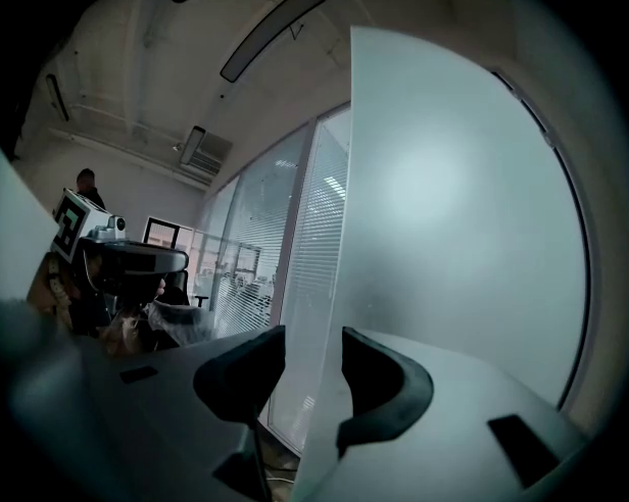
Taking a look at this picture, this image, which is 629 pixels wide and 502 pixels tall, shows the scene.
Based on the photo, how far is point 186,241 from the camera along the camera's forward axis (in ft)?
11.470

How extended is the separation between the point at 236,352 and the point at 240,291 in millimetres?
1257

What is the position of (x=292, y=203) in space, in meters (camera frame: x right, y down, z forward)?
(-0.139, -0.301, 0.944)

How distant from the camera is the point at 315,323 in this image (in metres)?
0.690

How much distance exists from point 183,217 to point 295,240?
421.8 centimetres

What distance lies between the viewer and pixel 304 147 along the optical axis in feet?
3.347

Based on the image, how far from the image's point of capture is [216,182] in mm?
2844

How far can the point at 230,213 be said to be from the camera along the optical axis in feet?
5.613

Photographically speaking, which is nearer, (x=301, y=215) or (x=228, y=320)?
(x=301, y=215)

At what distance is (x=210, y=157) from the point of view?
2.698 metres

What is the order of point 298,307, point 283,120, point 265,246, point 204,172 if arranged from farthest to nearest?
1. point 204,172
2. point 283,120
3. point 265,246
4. point 298,307

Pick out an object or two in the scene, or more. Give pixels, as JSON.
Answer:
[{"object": "glass door", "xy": [449, 194]}]

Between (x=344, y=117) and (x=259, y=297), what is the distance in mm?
1359

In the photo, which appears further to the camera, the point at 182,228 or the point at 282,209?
the point at 182,228

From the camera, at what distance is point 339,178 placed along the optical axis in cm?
77.3

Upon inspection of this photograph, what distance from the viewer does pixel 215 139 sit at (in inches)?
101.19

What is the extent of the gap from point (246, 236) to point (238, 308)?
2.021ft

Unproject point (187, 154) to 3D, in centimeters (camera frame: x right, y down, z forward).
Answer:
(-233.7, -178.3, 207.1)
